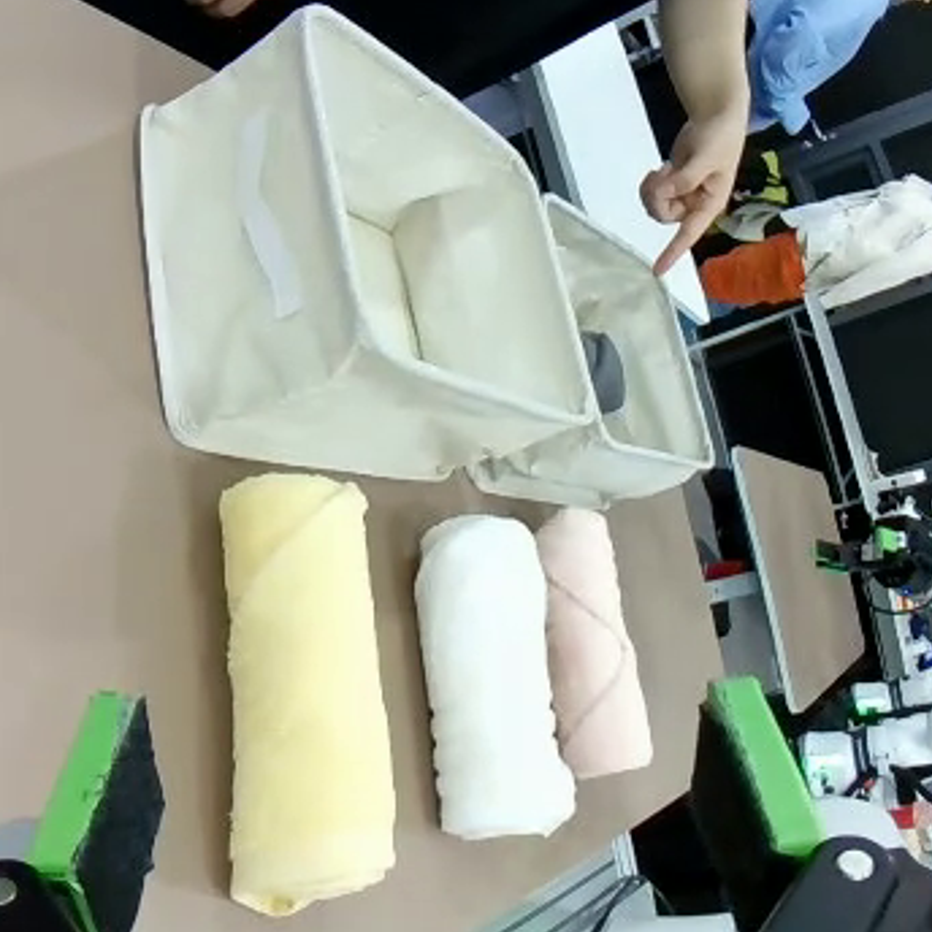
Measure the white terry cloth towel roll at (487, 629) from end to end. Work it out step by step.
Physical size ≈ 20.3 cm
Endpoints: (475, 515), (510, 832)
Size in the image = √((510 − 475)² + (832 − 515)²) = 319 px
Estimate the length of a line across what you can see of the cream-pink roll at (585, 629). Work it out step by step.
Physical size ≈ 21.2 cm
Endpoints: (566, 509), (610, 774)
Size in the image = √((610 − 566)² + (774 − 509)²) = 269 px
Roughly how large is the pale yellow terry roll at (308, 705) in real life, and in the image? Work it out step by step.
Physical size ≈ 20.8 cm
Endpoints: (302, 474), (314, 896)
Size in the image = √((314 − 302)² + (896 − 474)²) = 422 px
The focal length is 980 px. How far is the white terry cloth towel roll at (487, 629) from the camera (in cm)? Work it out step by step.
Distance from the camera = focal length × physical size ÷ size in the image = 980 × 20.3 ÷ 319 = 62.4 cm
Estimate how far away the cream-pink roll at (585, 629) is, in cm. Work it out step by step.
Distance from the camera = focal length × physical size ÷ size in the image = 980 × 21.2 ÷ 269 = 77.2 cm
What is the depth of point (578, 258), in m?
0.91
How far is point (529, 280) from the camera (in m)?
0.71
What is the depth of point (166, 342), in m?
0.53
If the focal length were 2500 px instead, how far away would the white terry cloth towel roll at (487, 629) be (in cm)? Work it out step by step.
Distance from the camera = focal length × physical size ÷ size in the image = 2500 × 20.3 ÷ 319 = 159.1 cm
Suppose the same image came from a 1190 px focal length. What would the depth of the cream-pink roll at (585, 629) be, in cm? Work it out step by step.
Distance from the camera = focal length × physical size ÷ size in the image = 1190 × 21.2 ÷ 269 = 93.8 cm
